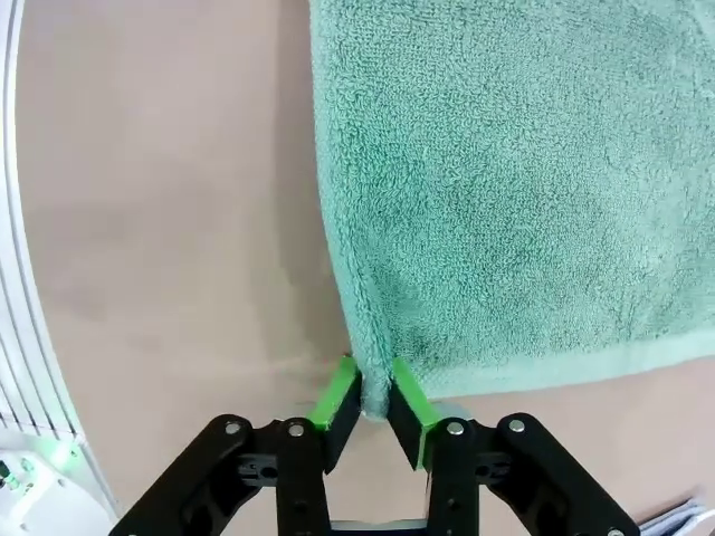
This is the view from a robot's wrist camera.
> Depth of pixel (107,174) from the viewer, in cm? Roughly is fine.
12 centimeters
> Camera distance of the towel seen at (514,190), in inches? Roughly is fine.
5 inches
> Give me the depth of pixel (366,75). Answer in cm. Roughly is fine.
11 centimeters
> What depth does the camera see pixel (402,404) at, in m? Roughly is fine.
0.12 meters
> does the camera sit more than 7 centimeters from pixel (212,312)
yes
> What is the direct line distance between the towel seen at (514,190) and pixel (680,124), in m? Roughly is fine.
0.09 meters
